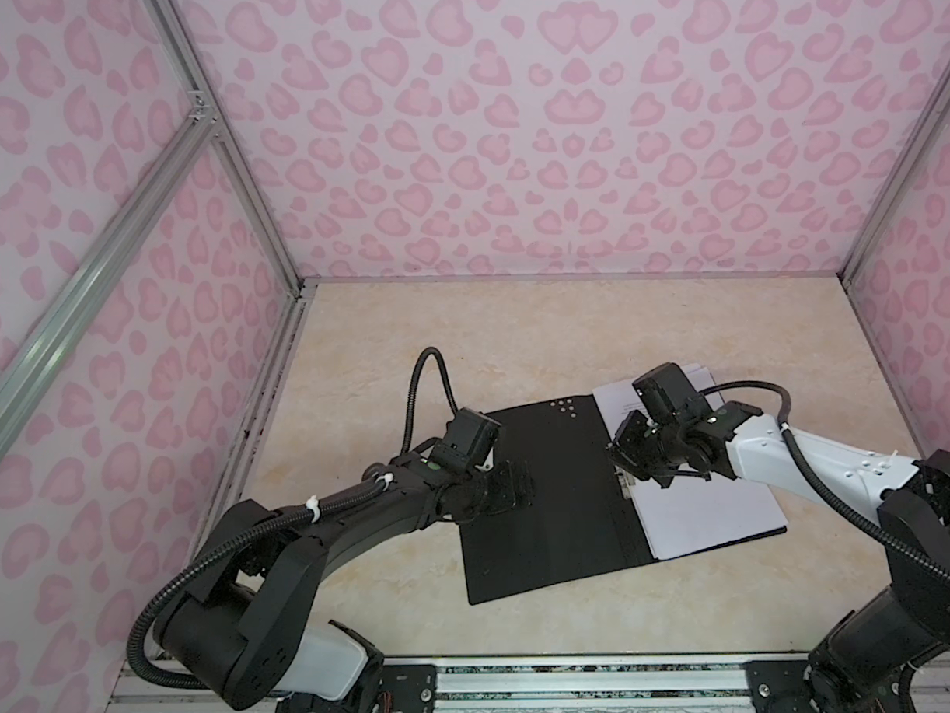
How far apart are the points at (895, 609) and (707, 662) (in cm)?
33.9
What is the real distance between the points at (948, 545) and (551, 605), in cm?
53.0
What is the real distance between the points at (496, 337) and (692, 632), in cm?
60.0
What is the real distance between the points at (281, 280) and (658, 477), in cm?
88.5
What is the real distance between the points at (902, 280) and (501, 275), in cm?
78.7
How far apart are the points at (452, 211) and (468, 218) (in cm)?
3.6
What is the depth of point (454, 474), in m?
0.671
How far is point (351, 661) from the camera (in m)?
0.625
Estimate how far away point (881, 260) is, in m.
1.167
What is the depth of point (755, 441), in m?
0.607
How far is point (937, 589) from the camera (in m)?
0.450
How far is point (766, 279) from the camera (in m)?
1.236
